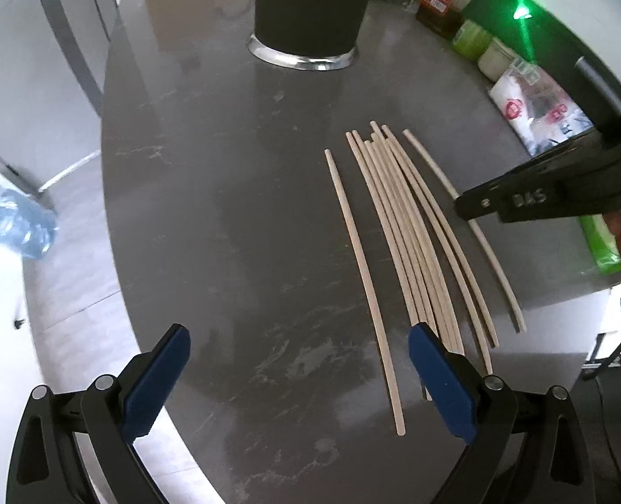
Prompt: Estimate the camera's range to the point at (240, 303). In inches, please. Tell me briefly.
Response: The range from the camera to the point at (240, 303) is 5.8 in.

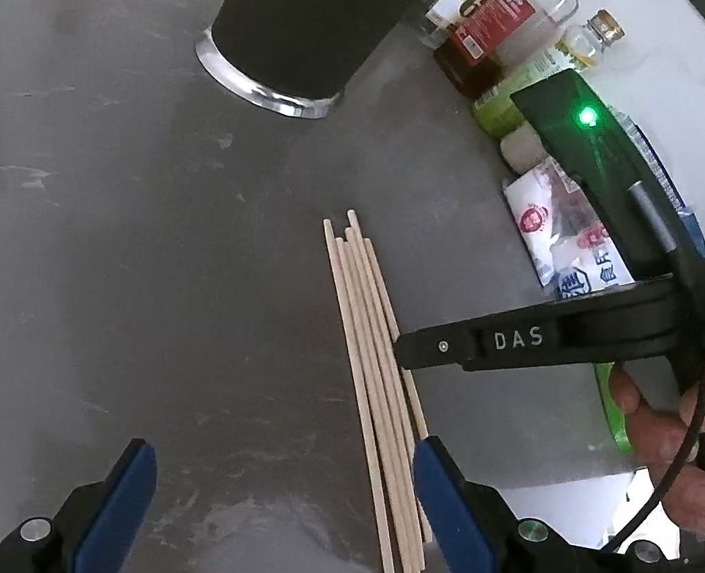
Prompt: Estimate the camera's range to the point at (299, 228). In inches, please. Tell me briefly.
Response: The range from the camera to the point at (299, 228) is 9.3 in.

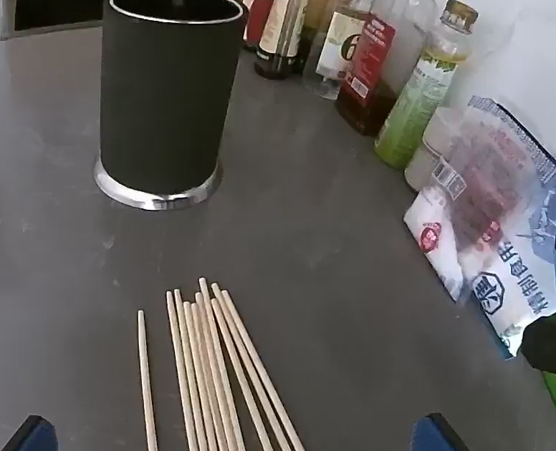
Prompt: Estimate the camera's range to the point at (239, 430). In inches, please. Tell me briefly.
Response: The range from the camera to the point at (239, 430) is 9.6 in.

